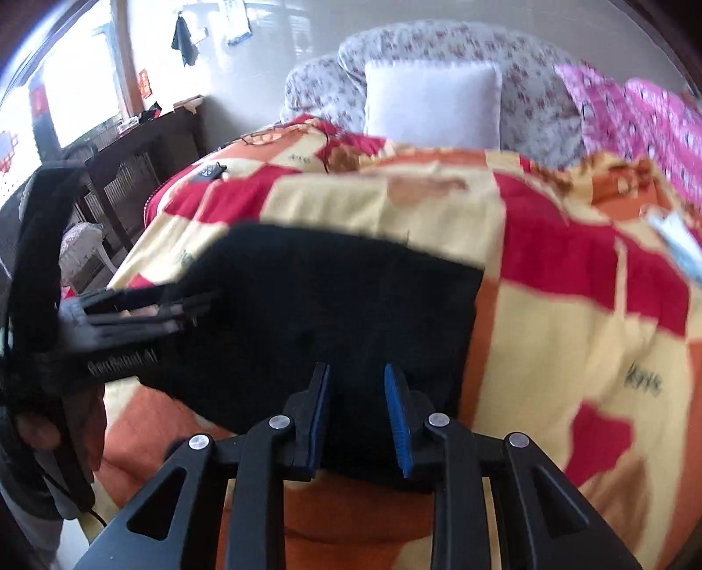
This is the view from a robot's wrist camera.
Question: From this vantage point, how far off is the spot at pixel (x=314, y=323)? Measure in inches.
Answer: About 5.7 inches.

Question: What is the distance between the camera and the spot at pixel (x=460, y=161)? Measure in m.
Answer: About 0.427 metres.

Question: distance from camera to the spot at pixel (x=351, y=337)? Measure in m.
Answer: About 0.137 metres.

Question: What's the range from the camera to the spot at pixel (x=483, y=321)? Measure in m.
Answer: About 0.178 metres.

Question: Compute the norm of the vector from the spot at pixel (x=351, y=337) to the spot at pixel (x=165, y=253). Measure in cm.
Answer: About 31.4 centimetres.

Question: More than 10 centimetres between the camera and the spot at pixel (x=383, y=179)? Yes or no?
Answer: Yes.

